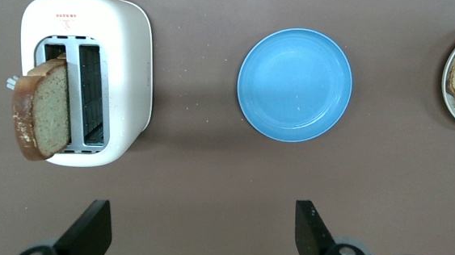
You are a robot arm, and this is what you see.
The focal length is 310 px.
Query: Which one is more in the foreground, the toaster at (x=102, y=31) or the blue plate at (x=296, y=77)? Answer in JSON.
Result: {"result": "toaster"}
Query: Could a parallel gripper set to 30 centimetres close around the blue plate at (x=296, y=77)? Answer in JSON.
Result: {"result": true}
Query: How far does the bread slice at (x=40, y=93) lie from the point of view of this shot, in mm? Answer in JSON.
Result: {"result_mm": 332}
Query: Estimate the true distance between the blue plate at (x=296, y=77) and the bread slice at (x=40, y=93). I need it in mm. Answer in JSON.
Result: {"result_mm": 390}
